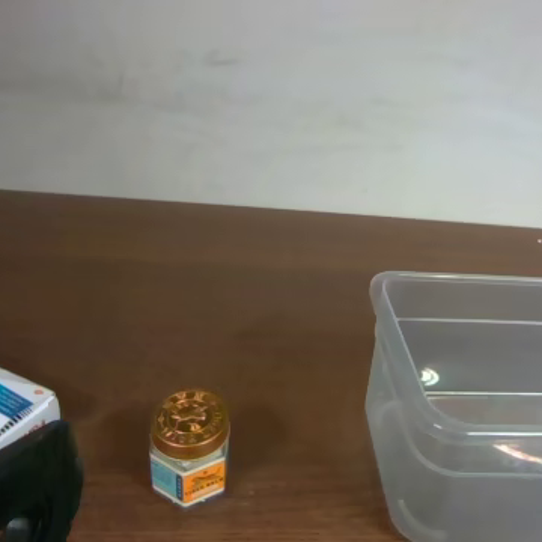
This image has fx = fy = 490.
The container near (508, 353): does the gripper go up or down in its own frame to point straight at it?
Down
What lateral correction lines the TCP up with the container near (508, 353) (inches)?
Right by 5.3 inches
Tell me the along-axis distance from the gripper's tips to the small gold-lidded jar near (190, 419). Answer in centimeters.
12.0 centimeters
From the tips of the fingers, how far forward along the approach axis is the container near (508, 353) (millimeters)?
217 millimeters
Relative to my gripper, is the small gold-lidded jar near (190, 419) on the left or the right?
Left
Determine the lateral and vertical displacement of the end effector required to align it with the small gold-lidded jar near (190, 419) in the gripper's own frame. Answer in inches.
Left by 2.6 inches, down by 4.1 inches
